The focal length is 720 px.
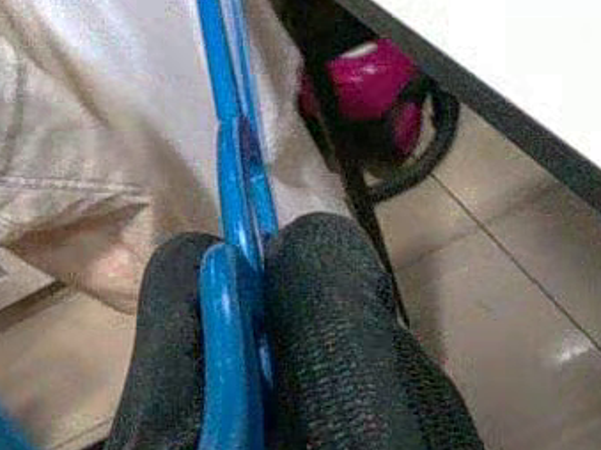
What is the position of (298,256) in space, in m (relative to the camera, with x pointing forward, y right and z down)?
(0.083, 0.000, 0.004)

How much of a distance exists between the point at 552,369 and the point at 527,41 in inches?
33.15

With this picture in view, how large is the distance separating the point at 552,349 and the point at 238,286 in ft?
3.412

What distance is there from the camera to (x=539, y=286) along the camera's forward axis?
3.652 feet

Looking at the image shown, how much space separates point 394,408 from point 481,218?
1182 mm

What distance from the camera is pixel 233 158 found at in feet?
0.335

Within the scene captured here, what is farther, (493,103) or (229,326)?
(493,103)

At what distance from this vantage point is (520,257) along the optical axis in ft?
3.768

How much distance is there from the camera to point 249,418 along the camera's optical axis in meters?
0.061

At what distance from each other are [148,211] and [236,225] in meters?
0.532

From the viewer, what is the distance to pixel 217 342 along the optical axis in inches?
2.61

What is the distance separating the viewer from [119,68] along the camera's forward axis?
53.2cm

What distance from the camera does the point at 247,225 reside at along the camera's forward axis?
0.089m

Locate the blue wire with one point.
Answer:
(226, 55)

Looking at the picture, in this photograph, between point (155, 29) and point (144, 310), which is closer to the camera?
point (144, 310)

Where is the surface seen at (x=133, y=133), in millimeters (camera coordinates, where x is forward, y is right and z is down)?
(558, -133, -73)

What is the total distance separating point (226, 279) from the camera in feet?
0.238

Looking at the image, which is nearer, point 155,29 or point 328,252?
point 328,252
